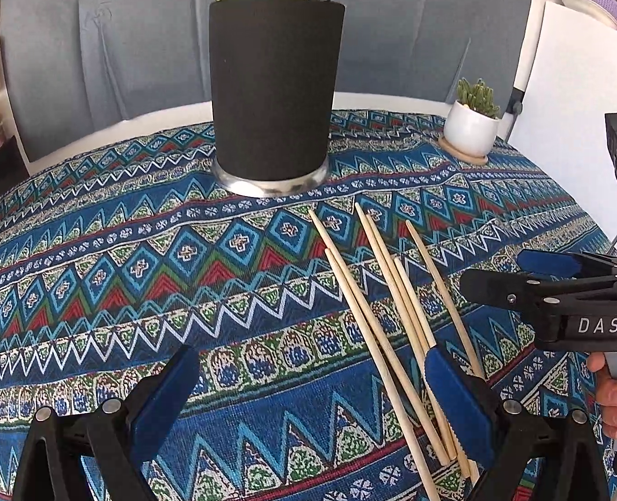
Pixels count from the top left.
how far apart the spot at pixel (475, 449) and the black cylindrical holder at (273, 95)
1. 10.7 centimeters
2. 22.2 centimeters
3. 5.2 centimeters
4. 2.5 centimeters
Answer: 2
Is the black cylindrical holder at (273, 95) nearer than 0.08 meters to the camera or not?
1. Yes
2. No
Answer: 2
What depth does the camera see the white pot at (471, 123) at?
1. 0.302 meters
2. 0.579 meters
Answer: 1
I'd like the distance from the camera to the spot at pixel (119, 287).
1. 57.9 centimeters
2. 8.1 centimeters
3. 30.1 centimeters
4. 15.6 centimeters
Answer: 4
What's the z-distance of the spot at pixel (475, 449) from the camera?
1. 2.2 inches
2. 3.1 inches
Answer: 1
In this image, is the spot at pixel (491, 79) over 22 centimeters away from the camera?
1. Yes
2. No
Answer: 1
